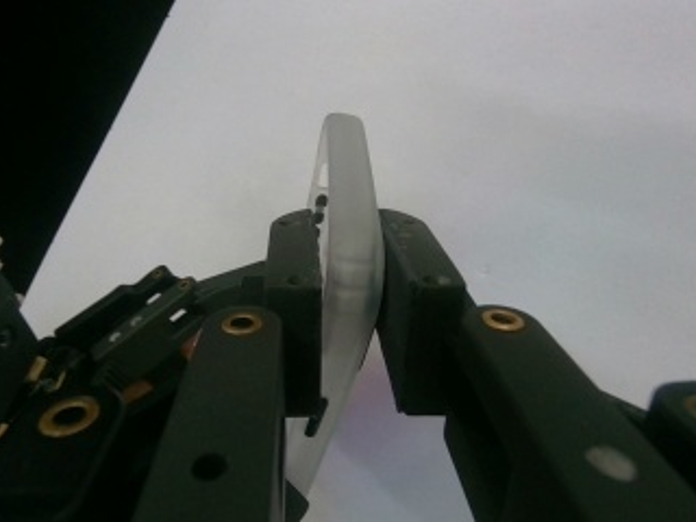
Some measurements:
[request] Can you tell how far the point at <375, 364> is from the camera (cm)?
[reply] about 22.5cm
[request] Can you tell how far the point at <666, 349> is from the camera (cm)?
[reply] about 16.8cm
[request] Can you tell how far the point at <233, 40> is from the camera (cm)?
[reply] about 37.7cm
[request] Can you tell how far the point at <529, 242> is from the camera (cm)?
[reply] about 20.3cm
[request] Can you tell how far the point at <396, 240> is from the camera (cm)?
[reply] about 9.7cm
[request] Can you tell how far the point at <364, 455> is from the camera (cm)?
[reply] about 21.4cm
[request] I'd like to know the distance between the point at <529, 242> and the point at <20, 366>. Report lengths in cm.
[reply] about 20.1cm
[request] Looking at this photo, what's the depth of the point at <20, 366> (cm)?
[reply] about 15.5cm
